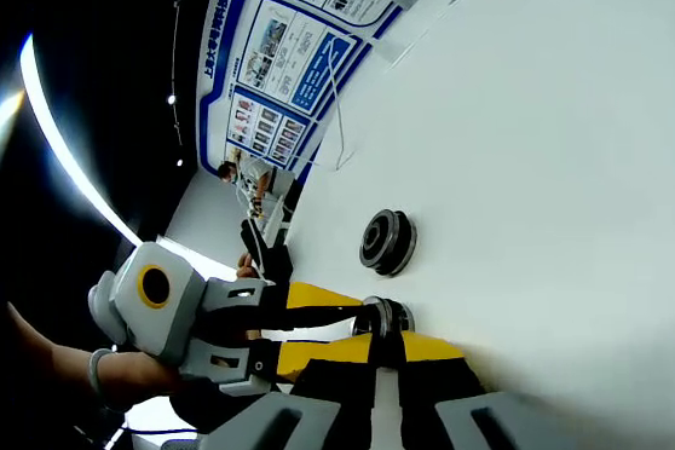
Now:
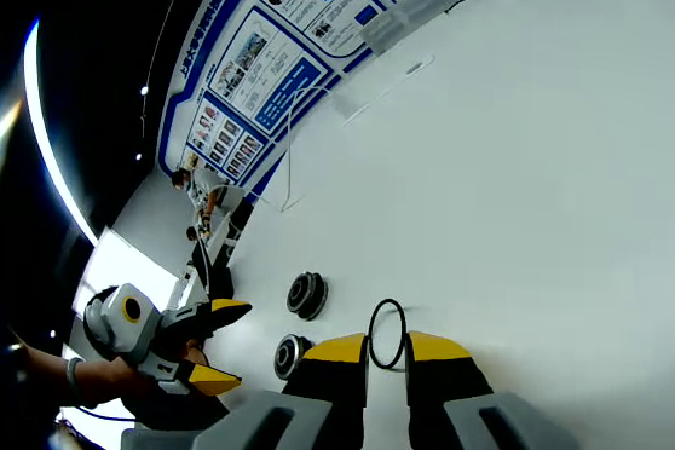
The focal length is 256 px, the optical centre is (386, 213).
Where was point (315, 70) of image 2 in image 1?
[343, 43]
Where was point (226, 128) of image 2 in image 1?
[264, 117]
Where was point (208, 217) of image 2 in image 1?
[259, 201]
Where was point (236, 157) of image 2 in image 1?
[280, 143]
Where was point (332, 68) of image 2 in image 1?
[360, 37]
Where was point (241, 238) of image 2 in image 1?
[295, 213]
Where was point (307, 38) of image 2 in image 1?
[328, 13]
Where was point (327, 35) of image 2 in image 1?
[347, 6]
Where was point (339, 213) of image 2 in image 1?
[410, 143]
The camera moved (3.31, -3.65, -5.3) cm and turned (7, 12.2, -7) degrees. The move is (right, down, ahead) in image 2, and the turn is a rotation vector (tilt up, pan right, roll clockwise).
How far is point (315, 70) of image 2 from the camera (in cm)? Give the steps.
Match in image 1: (343, 43)
Lens distortion: too large to triangulate
Depth by eye: about 204.3 cm
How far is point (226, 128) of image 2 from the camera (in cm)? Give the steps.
Match in image 1: (264, 117)
Lens distortion: too large to triangulate
Depth by eye: about 257.9 cm
